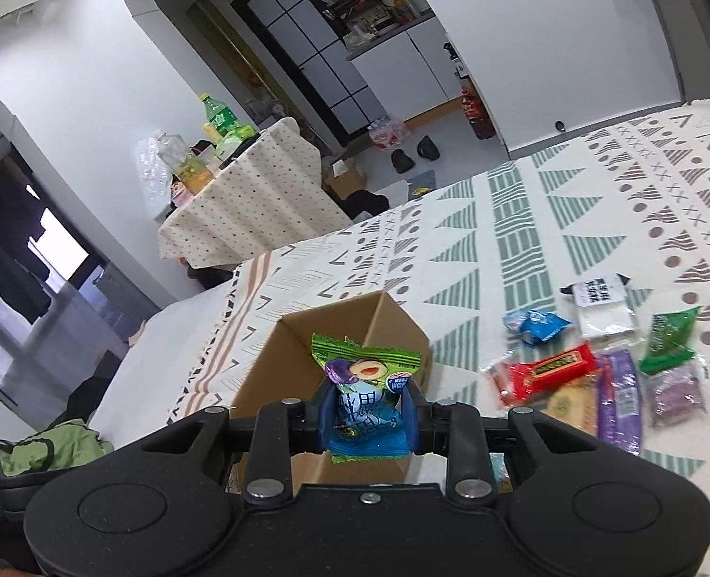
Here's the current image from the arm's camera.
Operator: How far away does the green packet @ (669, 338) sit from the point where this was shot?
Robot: about 0.178m
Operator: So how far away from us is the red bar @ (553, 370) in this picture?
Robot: about 0.228m
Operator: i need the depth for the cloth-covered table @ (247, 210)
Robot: about 0.929m
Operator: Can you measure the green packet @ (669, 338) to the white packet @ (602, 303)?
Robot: about 0.073m
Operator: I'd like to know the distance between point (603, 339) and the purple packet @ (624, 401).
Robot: about 0.072m
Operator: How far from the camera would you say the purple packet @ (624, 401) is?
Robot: about 0.178m
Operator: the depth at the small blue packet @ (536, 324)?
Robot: about 0.273m
